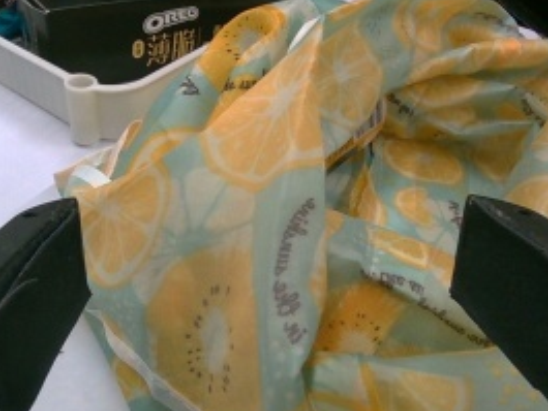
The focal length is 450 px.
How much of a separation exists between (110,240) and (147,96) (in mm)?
136

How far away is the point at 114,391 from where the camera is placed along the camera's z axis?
15.6 centimetres

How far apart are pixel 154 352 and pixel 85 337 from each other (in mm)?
63

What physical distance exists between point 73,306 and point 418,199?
20.9 centimetres

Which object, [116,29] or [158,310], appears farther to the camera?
[116,29]

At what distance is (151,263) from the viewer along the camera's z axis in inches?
4.63

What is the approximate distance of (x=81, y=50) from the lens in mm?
238

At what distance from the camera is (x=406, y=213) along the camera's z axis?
0.24 m

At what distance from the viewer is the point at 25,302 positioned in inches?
2.58

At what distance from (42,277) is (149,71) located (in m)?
0.25

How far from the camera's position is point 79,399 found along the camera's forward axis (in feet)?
0.50

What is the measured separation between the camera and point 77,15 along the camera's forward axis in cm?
23.1

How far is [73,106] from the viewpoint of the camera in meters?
0.22

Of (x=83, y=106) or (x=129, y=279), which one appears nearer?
(x=129, y=279)

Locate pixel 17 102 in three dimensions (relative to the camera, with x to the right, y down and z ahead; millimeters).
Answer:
(-153, -62, 251)

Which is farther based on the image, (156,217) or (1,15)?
(1,15)

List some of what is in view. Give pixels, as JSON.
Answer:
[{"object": "orange-print bag", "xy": [364, 147]}]

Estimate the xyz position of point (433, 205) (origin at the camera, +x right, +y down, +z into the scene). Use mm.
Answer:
(85, 0, 254)
